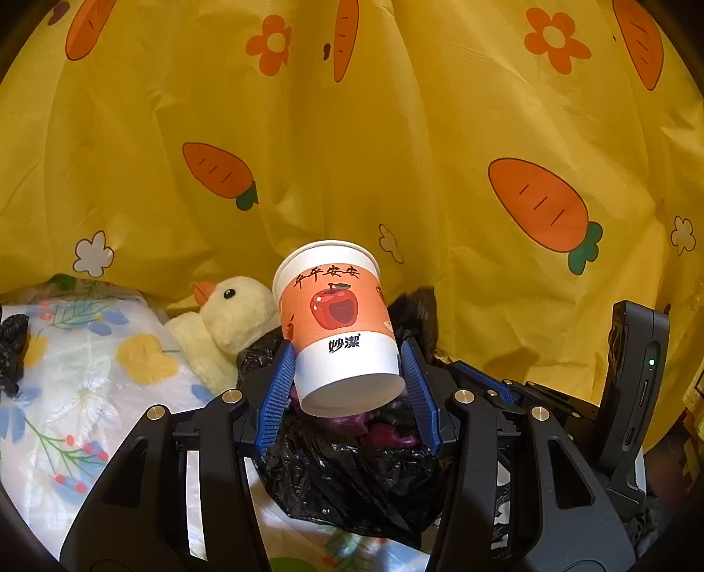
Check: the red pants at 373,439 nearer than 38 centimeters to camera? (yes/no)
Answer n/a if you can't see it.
n/a
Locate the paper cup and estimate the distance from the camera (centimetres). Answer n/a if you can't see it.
339,326, 12 centimeters
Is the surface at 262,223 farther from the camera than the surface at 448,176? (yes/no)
yes
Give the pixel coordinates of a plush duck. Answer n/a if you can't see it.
229,317
